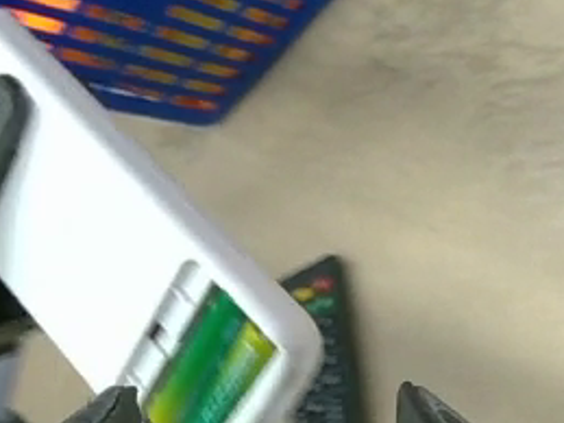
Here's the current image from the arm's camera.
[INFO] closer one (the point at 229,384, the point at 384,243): the point at 229,384
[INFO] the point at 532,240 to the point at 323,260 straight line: 5 in
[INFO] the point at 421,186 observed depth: 18 in
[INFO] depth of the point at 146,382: 8 in
